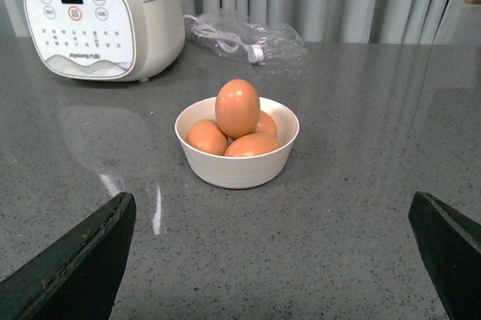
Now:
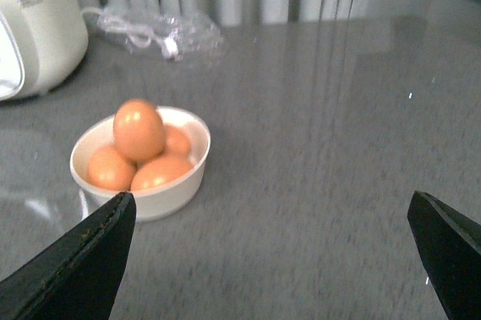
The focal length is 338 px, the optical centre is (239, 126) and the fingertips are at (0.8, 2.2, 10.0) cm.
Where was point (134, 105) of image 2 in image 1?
[237, 83]
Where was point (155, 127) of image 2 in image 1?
[253, 106]
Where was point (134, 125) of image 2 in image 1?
[236, 100]
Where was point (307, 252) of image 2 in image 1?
[387, 237]
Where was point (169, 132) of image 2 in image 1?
[260, 116]
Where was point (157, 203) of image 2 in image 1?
[244, 174]
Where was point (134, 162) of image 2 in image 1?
[228, 137]
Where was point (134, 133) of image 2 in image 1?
[235, 108]
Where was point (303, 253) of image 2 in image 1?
[383, 237]
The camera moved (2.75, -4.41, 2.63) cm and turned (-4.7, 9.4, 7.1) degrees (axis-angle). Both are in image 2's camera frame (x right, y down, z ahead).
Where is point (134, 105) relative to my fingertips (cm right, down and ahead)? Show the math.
Same point in image 1: (237, 83)
Lens distortion: small
Corrected for the turn = (237, 83) rotated by (4.7, -9.4, -7.1) degrees = (173, 58)
Parallax in y = 58 − 105 = -47 px
Pixels from centre = 58 − 126 = -68 px
Depth = (focal length × move down − pixels from centre × move ahead) / parallax = (338 × (-4.41) − (-68) × 2.63) / (-47) = (-1490.58 − (-178.84)) / (-47) = -1311.74 / (-47) = 27.9 cm
Right of the camera = (x − centre x) × depth / focal length = (134 − 239) × 27.9 / 338 = -8.7 cm
Down from the camera = (y − centre y) × depth / focal length = (105 − 126) × 27.9 / 338 = -1.7 cm
Offset = (right, down, depth) − fingertips = (-8.7, -1.7, 27.9) − (0.8, 2.2, 10.0) = (-9.5, -3.9, 17.9) cm
Would the fingertips close on that exact spot? no
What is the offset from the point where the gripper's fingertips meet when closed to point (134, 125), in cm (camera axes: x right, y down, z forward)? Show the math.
Same point in image 1: (236, 100)
Lens distortion: small
Corrected for the turn = (236, 100) rotated by (4.7, -9.4, -7.1) degrees = (175, 75)
Parallax in y = 75 − 125 = -50 px
Pixels from centre = 75 − 126 = -51 px
Depth = (focal length × move down − pixels from centre × move ahead) / parallax = (338 × (-4.41) − (-51) × 2.63) / (-50) = (-1490.58 − (-134.13)) / (-50) = -1356.45 / (-50) = 27.1 cm
Right of the camera = (x − centre x) × depth / focal length = (134 − 239) × 27.1 / 338 = -8.4 cm
Down from the camera = (y − centre y) × depth / focal length = (125 − 126) × 27.1 / 338 = -0.1 cm
Offset = (right, down, depth) − fingertips = (-8.4, -0.1, 27.1) − (0.8, 2.2, 10.0) = (-9.2, -2.3, 17.1) cm
Would the fingertips close on that exact spot? no
